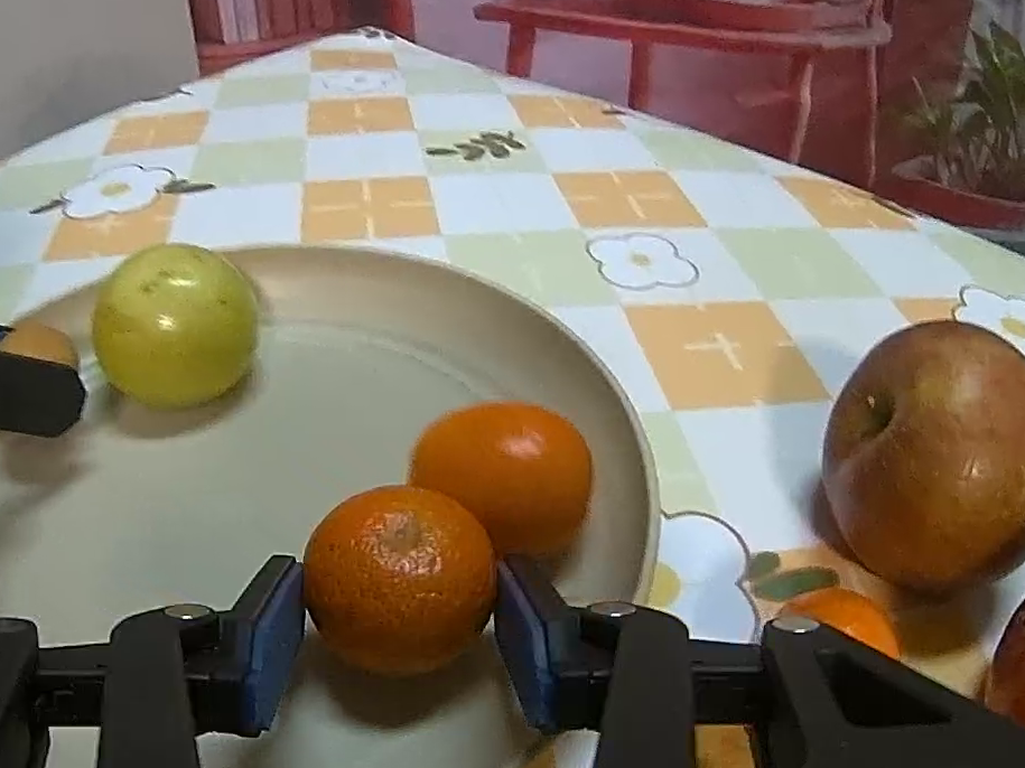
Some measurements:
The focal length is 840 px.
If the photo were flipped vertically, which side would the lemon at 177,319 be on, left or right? Left.
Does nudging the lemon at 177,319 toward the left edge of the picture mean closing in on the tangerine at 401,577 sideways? No.
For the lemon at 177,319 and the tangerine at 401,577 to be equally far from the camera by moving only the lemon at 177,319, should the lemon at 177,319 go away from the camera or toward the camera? Toward the camera.
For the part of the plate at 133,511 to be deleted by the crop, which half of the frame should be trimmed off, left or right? Left.
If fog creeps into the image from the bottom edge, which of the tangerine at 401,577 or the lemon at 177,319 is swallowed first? The tangerine.
